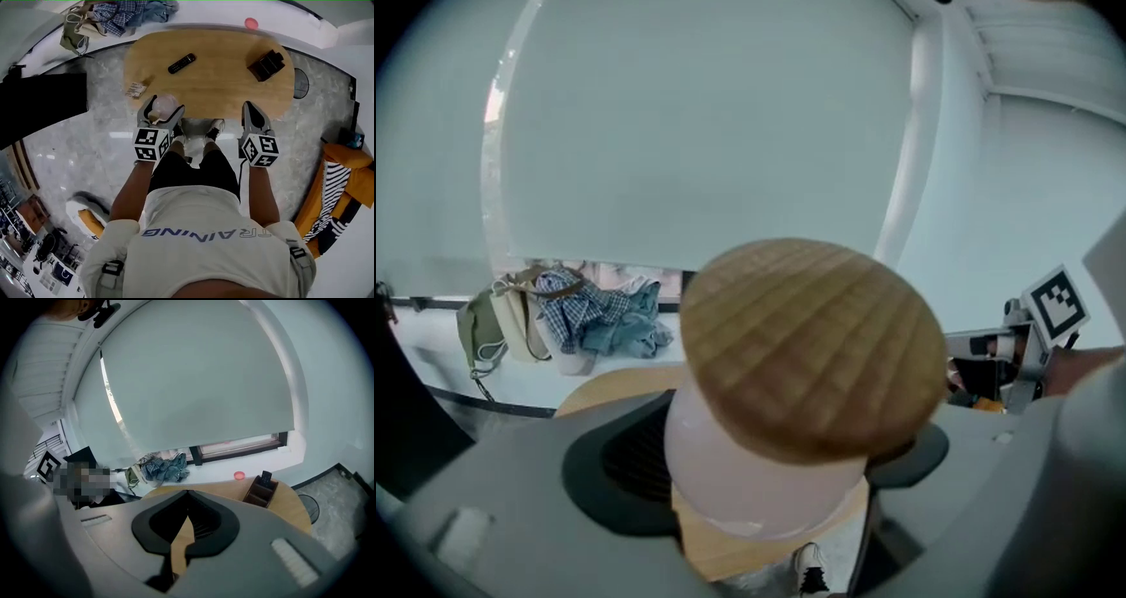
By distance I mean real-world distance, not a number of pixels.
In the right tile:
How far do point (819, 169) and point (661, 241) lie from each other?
25.94 inches

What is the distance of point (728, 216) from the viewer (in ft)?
2.148

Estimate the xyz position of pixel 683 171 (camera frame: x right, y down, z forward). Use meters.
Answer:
(-0.221, -0.407, 0.540)

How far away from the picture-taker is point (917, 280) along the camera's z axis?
0.950 metres

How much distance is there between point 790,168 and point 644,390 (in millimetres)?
843

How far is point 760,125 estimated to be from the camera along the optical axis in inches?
20.54

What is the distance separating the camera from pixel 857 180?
0.702 meters

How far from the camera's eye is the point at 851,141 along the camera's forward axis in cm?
61.5

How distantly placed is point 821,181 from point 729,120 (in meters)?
0.410

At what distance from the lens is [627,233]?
0.589 meters

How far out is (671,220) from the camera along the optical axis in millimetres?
609

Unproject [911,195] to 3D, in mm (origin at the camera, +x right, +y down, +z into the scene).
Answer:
(794, -522, 717)

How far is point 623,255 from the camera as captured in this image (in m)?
0.622

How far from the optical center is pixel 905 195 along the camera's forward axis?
0.747 m

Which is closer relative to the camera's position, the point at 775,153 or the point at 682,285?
the point at 775,153

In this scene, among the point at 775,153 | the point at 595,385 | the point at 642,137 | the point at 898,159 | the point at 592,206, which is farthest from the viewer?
the point at 898,159

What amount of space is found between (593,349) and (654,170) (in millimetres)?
572

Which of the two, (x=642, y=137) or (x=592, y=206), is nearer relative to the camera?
(x=642, y=137)

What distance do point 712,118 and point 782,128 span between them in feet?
0.799

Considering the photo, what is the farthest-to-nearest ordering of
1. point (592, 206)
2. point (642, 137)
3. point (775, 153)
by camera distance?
point (775, 153), point (592, 206), point (642, 137)

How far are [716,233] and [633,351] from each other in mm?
495

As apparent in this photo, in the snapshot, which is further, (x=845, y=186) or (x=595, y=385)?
(x=845, y=186)

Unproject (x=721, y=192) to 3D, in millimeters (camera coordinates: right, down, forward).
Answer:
(-106, -363, 606)
